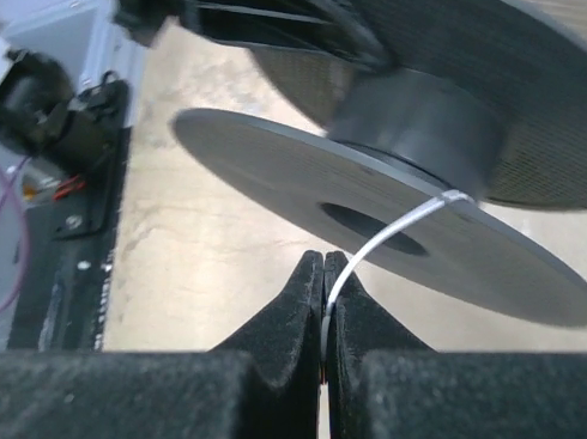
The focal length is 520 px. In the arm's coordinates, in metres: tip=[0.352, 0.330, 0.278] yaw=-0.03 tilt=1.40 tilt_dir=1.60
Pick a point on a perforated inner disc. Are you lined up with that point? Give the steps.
Perforated inner disc: pixel (463, 32)
Going straight down, the gripper lands at: (451, 393)
Offset right in the picture ~ 0.049 m
Offset up in the picture ~ 0.078 m
Picture right, in the arm's axes = (cos(yaw), sin(yaw)) = (cos(-0.03), sin(-0.03)) = (1.000, -0.030)
Picture up, in the arm's axes = (-sin(yaw), cos(yaw)) = (0.030, 1.000)
Move = offset right * picture right + offset up * picture up = 0.049 * (1.000, -0.030) + 0.078 * (0.030, 1.000) = (0.051, 0.077) m
Target = tip + move = (0.352, 0.330) + (0.051, 0.077) = (0.403, 0.407) m
Length of the move = sqrt(0.051**2 + 0.077**2) = 0.092 m
Lined up (within 0.02 m)? 0.092 >= 0.02, so no
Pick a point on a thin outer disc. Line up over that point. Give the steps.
Thin outer disc: pixel (466, 254)
Going straight down, the gripper lands at: (451, 393)
Offset right in the picture ~ 0.037 m
Offset up in the picture ~ 0.017 m
Picture right, in the arm's axes = (cos(yaw), sin(yaw)) = (cos(-0.03), sin(-0.03)) = (1.000, -0.030)
Picture up, in the arm's axes = (-sin(yaw), cos(yaw)) = (0.030, 1.000)
Move = offset right * picture right + offset up * picture up = 0.037 * (1.000, -0.030) + 0.017 * (0.030, 1.000) = (0.038, 0.016) m
Target = tip + move = (0.352, 0.330) + (0.038, 0.016) = (0.390, 0.346) m
Length of the move = sqrt(0.038**2 + 0.016**2) = 0.041 m
Already lined up (within 0.02 m)? 0.041 >= 0.02, so no
